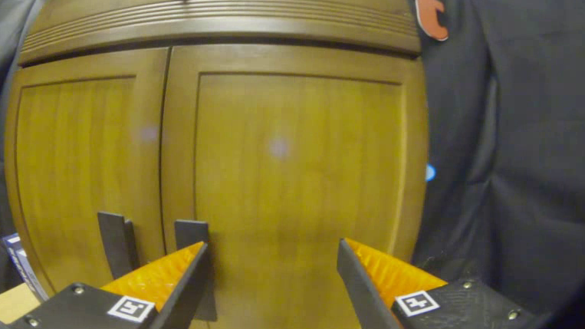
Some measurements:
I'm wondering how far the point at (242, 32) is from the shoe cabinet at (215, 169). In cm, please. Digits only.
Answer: 15.4
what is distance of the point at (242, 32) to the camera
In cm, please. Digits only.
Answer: 20.6
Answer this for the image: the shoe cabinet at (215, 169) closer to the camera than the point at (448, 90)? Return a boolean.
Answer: true
